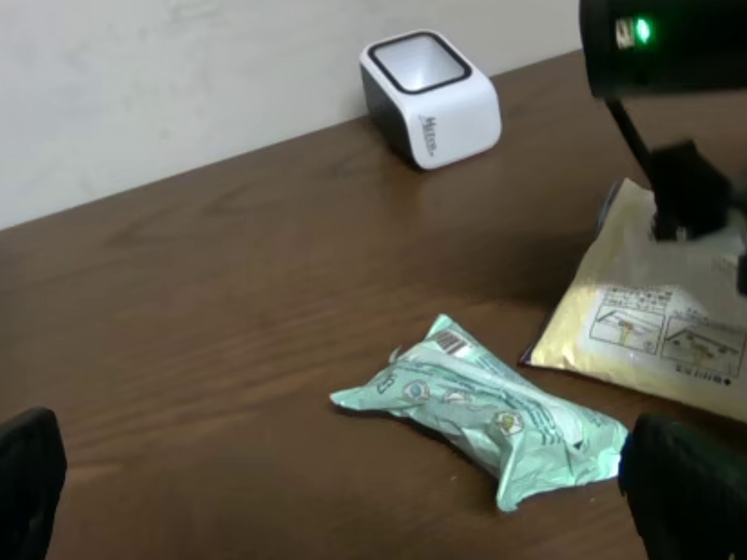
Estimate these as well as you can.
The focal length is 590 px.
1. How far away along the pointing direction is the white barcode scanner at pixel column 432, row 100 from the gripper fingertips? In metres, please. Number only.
0.406
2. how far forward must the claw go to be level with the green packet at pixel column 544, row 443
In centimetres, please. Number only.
10.9
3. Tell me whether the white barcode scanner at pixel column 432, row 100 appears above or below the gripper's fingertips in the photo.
Above
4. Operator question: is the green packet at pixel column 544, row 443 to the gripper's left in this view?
No
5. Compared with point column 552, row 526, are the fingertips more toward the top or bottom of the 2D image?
Top
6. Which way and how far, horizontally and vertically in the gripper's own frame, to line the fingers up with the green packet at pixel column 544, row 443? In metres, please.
right: 0.086, down: 0.111
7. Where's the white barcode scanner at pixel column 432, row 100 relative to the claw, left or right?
right
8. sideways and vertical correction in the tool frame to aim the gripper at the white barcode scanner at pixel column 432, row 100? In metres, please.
right: 0.077, down: 0.040
